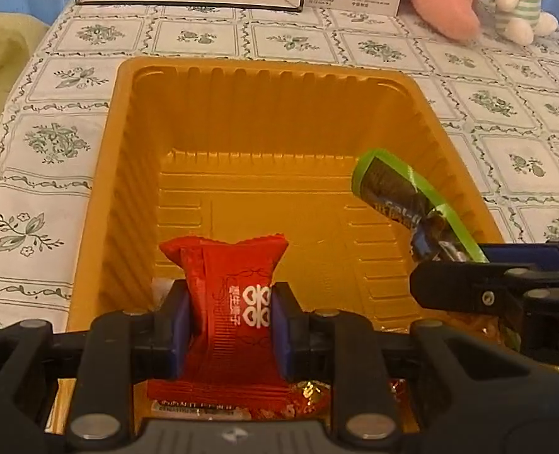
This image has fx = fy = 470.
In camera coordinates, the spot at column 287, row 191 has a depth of 327 mm.
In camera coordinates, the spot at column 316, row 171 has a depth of 344 mm.
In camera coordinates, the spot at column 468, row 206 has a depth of 252 mm.
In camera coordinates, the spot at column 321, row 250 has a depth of 297 mm.
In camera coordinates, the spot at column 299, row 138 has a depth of 343 mm.
